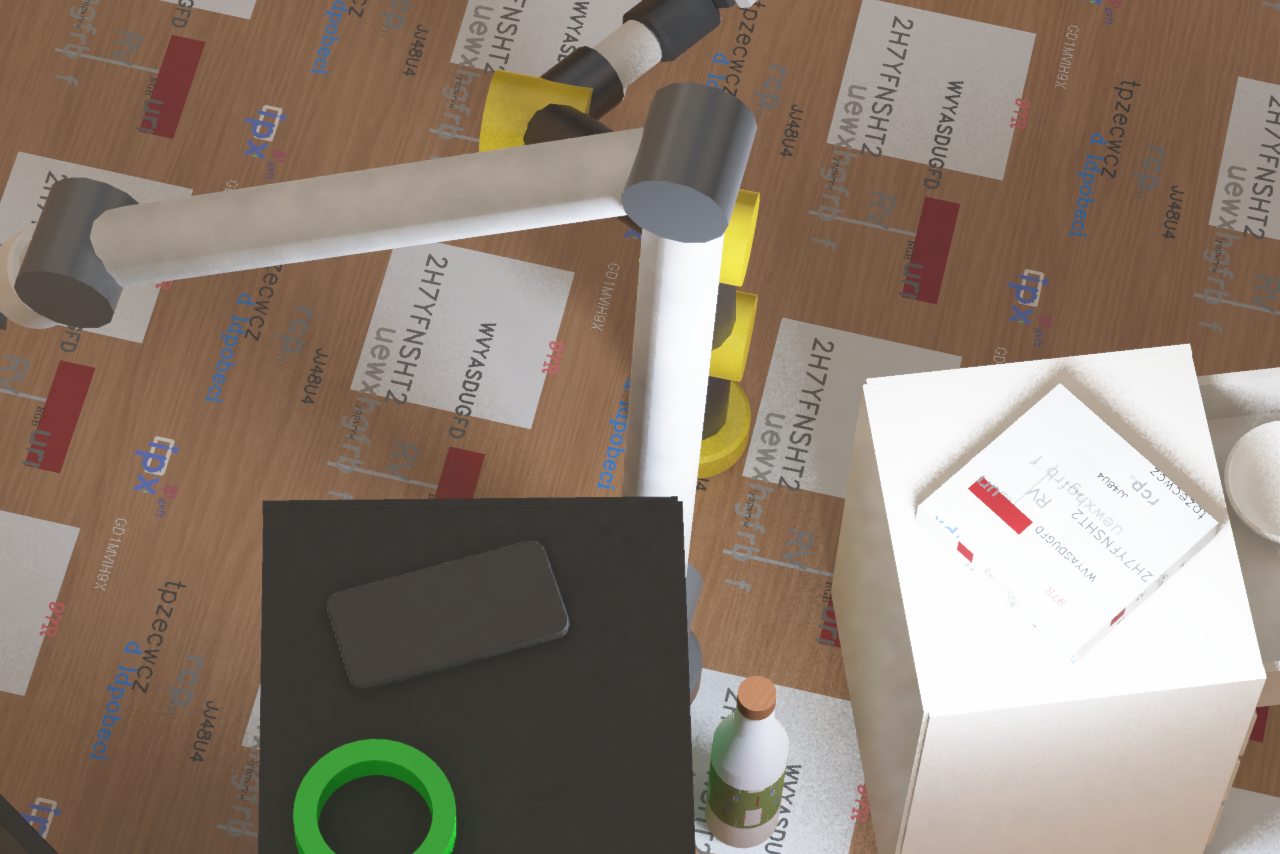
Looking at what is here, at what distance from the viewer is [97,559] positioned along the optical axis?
12.073 ft

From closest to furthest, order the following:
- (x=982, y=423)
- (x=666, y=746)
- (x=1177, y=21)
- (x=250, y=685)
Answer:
1. (x=666, y=746)
2. (x=982, y=423)
3. (x=250, y=685)
4. (x=1177, y=21)

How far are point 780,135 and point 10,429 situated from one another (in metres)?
0.724

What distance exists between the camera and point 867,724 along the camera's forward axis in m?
3.553

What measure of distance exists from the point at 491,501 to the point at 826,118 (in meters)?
0.981

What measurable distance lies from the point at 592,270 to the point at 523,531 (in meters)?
0.841

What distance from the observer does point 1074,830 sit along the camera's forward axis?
136.75 inches

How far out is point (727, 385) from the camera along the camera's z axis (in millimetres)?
3657

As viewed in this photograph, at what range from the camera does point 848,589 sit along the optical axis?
357.7cm

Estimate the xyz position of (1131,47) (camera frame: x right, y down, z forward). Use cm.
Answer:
(44.0, -33.9, 395.5)

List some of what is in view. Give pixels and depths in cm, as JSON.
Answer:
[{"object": "phone", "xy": [447, 615], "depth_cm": 297.1}, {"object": "bottle", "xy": [747, 768], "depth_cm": 344.4}]

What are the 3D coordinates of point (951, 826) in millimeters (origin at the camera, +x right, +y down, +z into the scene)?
(242, 310, 3431)

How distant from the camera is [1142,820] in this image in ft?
11.401

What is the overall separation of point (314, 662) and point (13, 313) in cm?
41.9

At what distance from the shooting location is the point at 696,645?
3621 millimetres

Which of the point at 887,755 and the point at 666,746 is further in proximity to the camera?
the point at 887,755

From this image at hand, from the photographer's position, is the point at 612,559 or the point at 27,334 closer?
the point at 612,559

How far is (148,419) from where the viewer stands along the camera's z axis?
3744 millimetres
